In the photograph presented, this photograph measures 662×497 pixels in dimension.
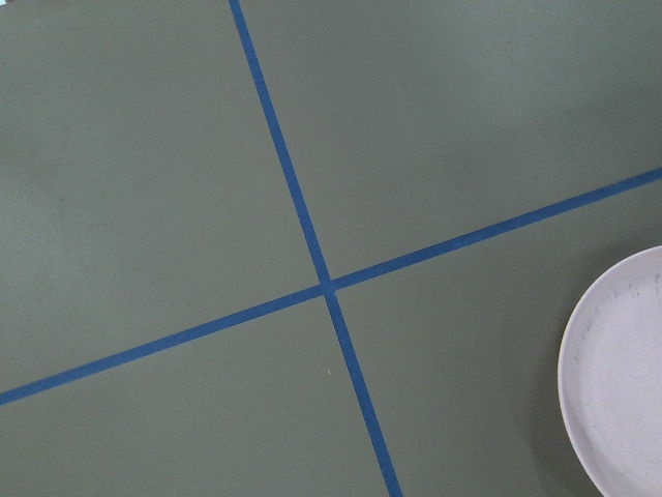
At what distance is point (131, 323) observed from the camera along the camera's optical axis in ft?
1.378

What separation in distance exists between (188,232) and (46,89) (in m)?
0.218

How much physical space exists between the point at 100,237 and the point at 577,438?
432mm

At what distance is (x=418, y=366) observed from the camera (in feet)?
1.305

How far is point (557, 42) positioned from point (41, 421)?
1.891 feet

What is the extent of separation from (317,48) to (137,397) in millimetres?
362

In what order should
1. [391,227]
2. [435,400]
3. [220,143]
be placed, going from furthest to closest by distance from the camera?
[220,143]
[391,227]
[435,400]

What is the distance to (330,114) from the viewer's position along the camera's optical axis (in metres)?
0.455

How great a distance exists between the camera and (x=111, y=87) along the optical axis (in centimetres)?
47.6

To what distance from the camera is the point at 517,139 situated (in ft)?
1.439

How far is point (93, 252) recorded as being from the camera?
43.7cm

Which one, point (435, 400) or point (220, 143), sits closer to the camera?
point (435, 400)

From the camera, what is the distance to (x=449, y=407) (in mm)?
389

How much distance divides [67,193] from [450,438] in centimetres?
40.5

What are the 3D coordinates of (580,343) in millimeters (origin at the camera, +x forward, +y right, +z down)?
(386, 200, 74)

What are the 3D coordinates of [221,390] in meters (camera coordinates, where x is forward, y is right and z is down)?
(0.402, -0.092, 0.117)

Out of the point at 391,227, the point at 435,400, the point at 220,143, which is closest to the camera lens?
the point at 435,400

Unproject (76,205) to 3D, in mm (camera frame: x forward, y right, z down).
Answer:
(449, -239, -43)

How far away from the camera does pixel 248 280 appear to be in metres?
0.423

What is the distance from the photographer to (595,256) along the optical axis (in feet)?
1.349

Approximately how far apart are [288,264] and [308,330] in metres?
0.061

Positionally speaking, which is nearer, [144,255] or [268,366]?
[268,366]

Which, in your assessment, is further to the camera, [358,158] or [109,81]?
[109,81]
